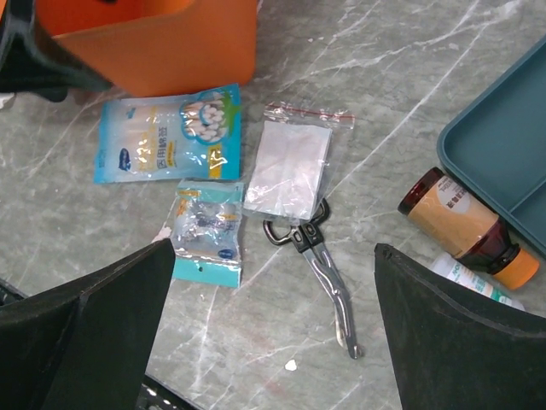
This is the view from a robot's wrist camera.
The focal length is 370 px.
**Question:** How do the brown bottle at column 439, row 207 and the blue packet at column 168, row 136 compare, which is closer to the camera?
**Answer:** brown bottle

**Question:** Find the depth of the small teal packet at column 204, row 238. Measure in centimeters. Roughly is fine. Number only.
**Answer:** 35

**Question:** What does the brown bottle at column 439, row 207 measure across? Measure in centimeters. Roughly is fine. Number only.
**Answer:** 4

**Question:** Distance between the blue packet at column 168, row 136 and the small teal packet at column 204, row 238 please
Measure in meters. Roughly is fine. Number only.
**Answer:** 0.11

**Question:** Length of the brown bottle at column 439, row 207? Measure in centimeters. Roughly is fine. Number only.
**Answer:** 10

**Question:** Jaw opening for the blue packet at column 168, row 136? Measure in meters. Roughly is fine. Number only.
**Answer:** 0.09

